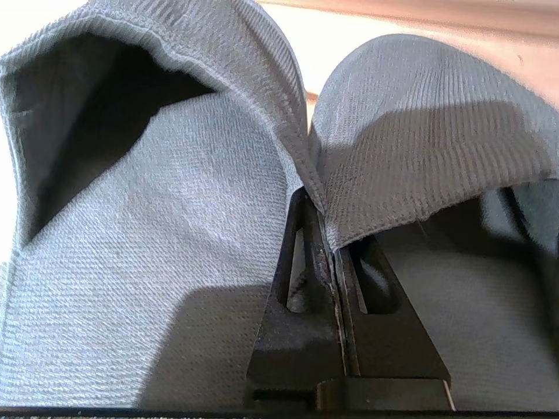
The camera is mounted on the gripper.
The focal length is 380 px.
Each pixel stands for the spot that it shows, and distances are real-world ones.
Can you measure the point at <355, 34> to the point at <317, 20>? 5.8 centimetres
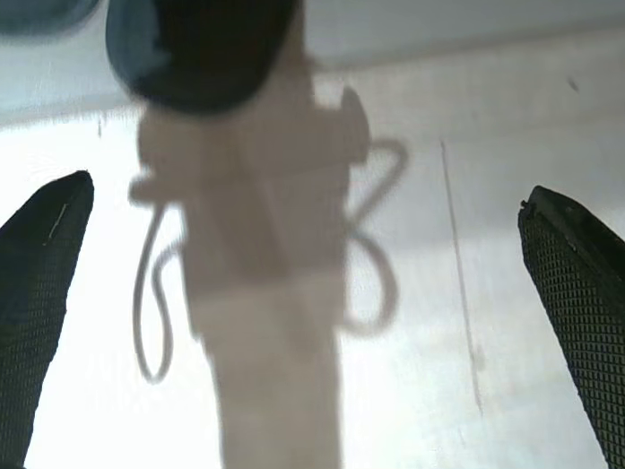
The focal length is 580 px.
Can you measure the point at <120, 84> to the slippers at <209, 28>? 5.1 centimetres
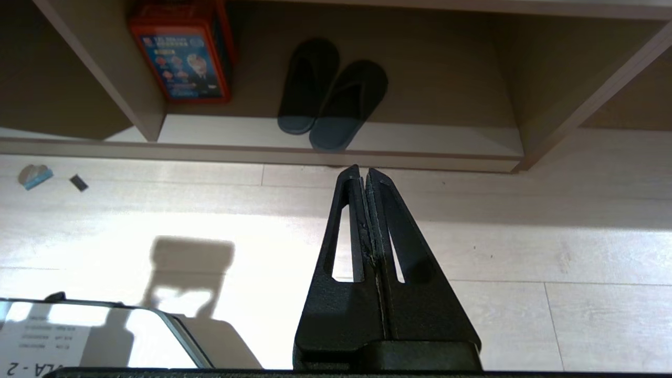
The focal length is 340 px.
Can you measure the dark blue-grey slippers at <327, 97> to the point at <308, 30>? 21.7 centimetres
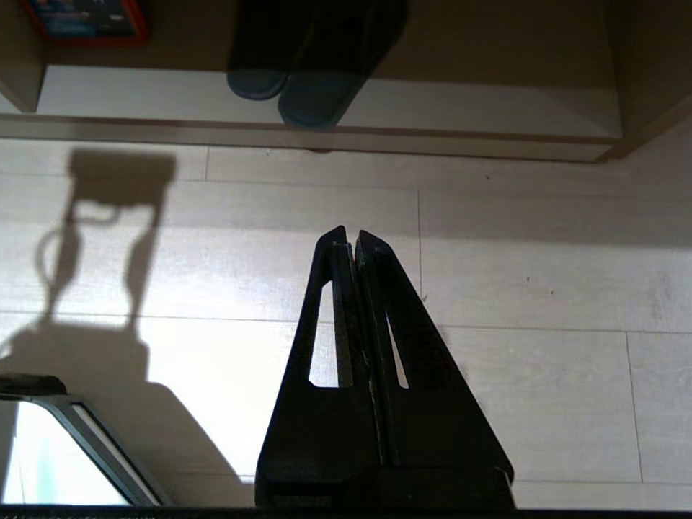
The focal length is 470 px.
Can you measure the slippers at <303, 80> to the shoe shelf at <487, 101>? 25.2 centimetres
